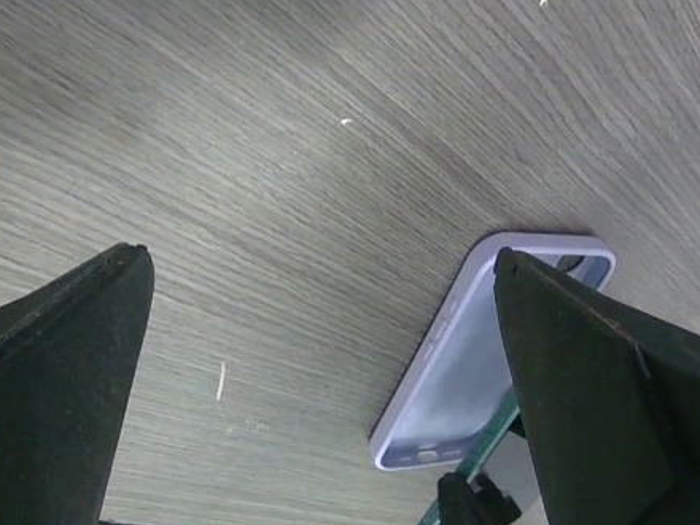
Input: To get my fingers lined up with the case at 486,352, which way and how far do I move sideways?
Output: Around 7.8 cm to the right.
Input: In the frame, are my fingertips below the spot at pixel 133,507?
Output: No.
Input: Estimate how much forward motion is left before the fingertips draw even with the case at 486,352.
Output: 4.9 cm along the approach axis.
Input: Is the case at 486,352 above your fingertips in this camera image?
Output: No.
